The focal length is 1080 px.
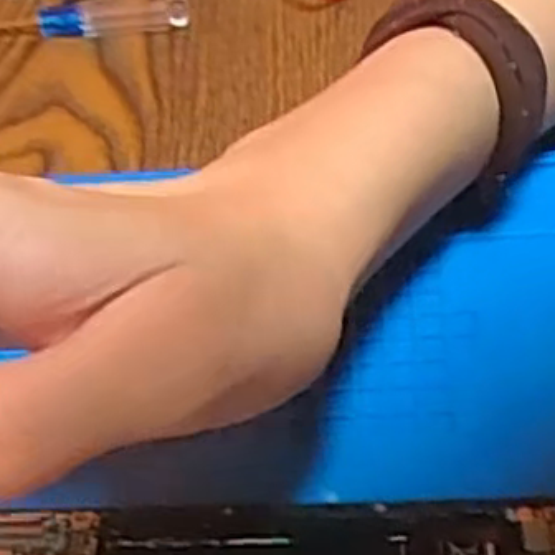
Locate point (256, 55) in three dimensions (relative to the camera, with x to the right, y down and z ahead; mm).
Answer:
(-7, -76, 368)

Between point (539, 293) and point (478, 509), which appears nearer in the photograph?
point (478, 509)

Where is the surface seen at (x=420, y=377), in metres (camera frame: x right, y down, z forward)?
(0.034, 0.024, 0.258)

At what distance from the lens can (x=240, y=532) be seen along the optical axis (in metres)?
0.226

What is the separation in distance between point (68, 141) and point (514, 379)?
0.535ft

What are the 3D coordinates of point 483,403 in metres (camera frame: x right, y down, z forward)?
(0.048, 0.029, 0.250)

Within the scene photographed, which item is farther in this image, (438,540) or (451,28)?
(451,28)

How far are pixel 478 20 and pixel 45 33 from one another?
18.9 centimetres

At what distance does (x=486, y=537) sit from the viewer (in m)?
0.219

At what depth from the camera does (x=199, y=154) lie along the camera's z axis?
329 mm

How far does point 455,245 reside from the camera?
0.286 metres

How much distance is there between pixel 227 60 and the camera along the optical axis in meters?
0.367

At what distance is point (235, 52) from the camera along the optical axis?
0.371 metres

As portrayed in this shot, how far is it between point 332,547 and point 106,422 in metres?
0.080

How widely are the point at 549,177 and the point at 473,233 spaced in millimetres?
34

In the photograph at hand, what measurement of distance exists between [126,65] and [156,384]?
0.229 meters

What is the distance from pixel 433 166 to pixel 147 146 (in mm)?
127

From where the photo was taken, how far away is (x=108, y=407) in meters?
0.159

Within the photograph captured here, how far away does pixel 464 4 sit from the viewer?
0.257 m

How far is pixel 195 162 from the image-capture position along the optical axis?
327 mm
